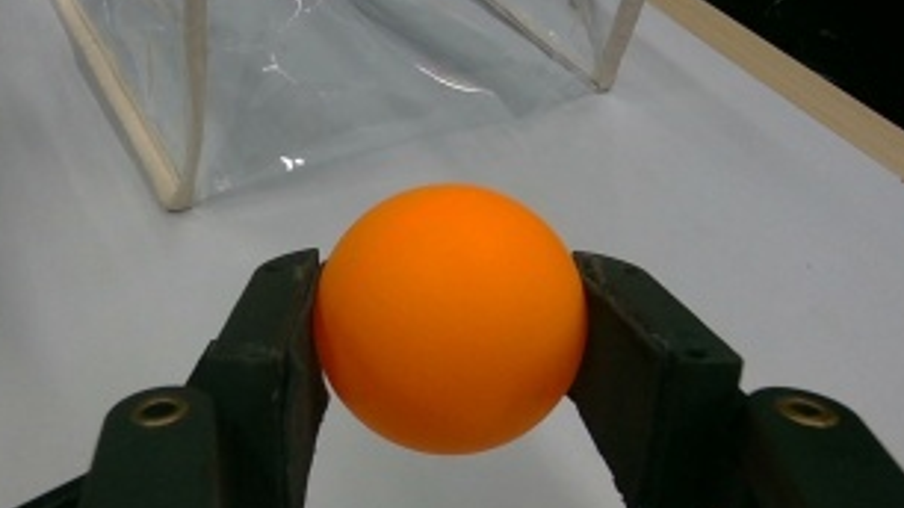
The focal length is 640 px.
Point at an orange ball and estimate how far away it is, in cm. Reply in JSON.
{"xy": [450, 317], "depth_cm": 7.8}
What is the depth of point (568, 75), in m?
0.352
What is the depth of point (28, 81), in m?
0.282
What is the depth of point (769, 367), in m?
0.239
